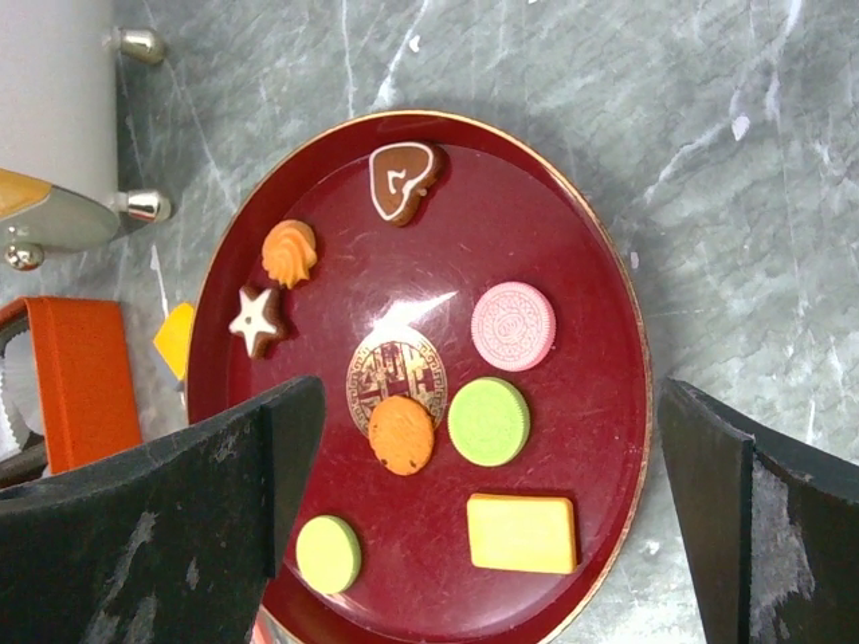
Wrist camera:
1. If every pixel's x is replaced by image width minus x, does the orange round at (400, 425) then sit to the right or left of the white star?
left
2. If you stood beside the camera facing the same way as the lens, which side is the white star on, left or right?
left
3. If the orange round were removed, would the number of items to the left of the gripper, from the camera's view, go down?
yes
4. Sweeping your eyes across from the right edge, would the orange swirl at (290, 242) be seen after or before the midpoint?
after
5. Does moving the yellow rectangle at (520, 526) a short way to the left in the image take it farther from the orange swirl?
no
